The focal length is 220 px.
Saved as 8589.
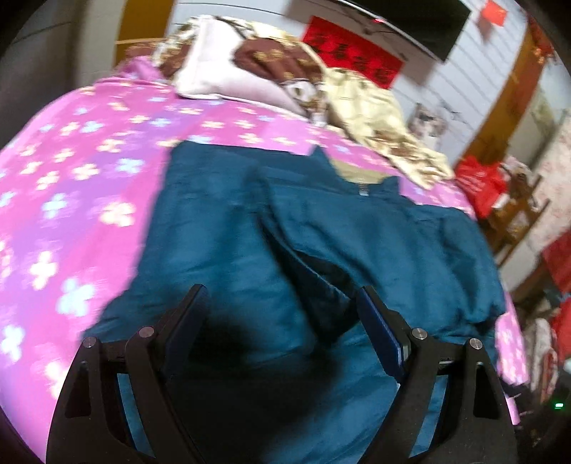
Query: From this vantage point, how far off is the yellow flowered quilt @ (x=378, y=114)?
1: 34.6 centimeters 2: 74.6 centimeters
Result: 2
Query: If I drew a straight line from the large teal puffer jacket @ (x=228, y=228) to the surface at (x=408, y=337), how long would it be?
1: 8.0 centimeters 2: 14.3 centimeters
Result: 2
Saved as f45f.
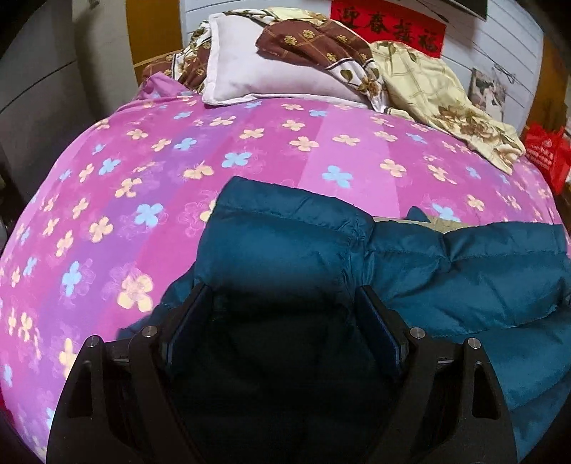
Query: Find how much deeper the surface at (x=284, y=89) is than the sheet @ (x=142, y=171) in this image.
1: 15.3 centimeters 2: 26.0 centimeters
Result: 1
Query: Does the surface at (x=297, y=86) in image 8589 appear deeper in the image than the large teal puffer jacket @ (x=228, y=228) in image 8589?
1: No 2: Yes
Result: 2
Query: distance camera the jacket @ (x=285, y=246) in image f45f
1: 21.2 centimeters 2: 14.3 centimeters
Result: 2
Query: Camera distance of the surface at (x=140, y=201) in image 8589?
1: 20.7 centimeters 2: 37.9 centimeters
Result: 1
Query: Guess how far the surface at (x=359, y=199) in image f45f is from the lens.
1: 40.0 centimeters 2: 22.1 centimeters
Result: 2
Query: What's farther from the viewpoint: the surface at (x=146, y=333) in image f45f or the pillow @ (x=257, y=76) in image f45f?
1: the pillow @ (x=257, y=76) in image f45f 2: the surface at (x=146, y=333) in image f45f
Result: 1
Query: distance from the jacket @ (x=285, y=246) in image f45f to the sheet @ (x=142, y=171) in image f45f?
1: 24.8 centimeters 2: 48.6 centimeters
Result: 1
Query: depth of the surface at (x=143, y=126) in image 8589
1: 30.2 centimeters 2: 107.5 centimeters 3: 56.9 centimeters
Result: 1
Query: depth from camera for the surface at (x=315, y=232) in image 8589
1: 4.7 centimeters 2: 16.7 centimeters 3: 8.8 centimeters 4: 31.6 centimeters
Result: 2
